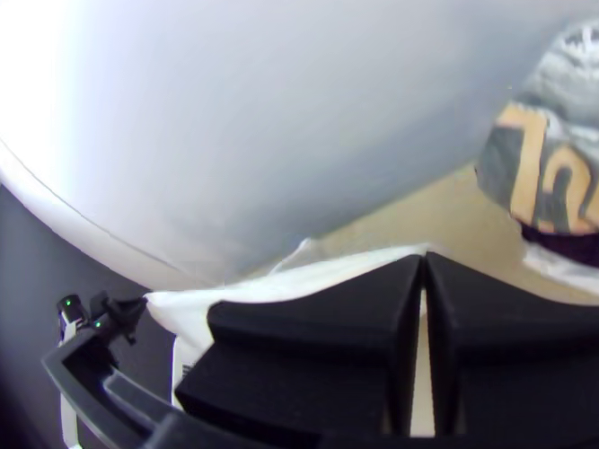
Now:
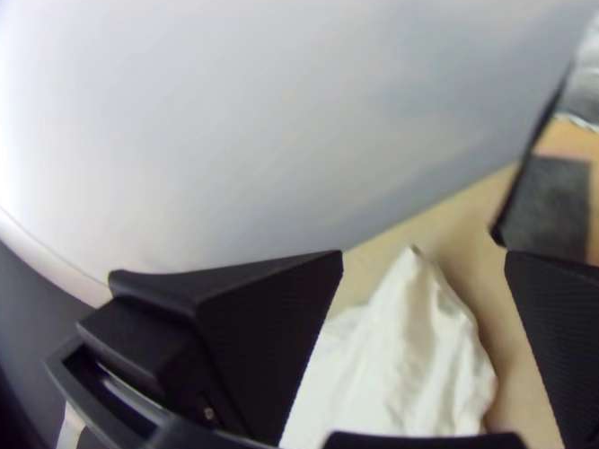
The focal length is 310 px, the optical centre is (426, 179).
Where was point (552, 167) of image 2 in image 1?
[504, 133]
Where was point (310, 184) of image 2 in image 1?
[354, 160]
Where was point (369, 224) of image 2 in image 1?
[401, 197]
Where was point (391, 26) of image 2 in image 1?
[420, 37]
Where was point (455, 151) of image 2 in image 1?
[473, 135]
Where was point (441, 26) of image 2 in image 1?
[459, 36]
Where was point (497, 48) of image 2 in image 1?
[504, 53]
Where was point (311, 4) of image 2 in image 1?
[358, 20]
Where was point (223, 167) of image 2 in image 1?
[281, 145]
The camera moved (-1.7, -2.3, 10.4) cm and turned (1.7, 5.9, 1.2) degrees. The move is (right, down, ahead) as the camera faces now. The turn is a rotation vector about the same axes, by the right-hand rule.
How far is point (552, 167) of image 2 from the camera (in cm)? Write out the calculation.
In image 1: (504, 133)
Lens distortion: too large to triangulate
Estimated depth ≈ 11.0 cm
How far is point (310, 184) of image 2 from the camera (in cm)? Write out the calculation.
In image 1: (354, 160)
Lens distortion: too large to triangulate
Estimated depth ≈ 45.1 cm
